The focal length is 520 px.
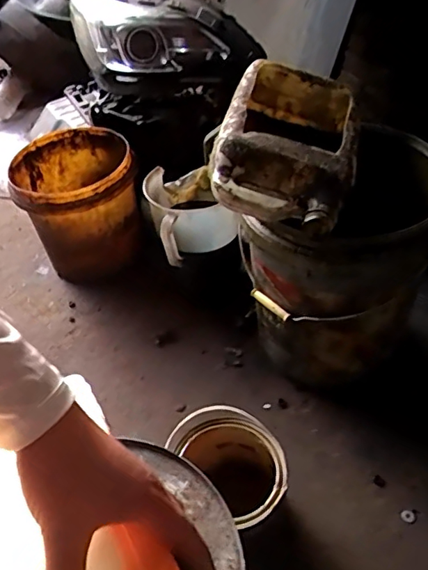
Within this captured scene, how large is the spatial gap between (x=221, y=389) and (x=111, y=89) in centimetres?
83.3

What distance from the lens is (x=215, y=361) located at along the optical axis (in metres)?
1.025

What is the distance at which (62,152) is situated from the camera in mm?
1209

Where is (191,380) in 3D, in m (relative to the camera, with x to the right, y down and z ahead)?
(-0.043, 0.186, 1.012)

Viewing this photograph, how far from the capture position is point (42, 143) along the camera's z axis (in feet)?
3.970

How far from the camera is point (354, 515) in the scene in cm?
80.5

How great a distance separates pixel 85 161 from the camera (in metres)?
1.234

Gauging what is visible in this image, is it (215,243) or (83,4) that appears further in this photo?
(83,4)

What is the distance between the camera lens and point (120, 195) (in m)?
1.126

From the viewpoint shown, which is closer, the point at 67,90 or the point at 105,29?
the point at 105,29

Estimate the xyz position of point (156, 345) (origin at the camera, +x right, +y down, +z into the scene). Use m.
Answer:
(-0.118, 0.125, 1.071)

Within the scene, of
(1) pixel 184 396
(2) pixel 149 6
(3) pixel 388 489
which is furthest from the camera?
(2) pixel 149 6

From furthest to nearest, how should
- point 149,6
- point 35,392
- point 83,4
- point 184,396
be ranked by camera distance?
point 83,4
point 149,6
point 184,396
point 35,392

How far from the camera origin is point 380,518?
79.8 centimetres

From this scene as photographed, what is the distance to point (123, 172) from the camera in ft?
3.487

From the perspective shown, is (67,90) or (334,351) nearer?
(334,351)

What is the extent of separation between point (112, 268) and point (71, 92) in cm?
58.5

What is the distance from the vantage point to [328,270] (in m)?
0.714

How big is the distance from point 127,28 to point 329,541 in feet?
3.894

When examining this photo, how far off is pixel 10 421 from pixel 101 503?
0.068 m

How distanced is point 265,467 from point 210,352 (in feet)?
0.934

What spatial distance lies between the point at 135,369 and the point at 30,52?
3.996 ft

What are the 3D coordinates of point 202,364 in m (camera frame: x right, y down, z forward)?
(-0.022, 0.157, 1.031)
